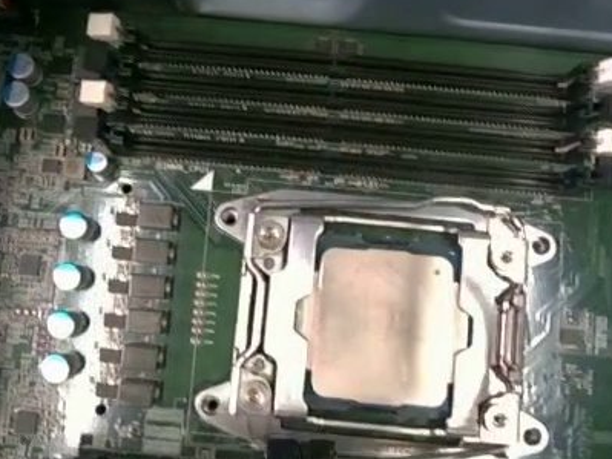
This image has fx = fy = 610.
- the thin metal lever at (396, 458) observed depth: 177 mm
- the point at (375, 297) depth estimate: 175 mm
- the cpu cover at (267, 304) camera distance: 176 mm
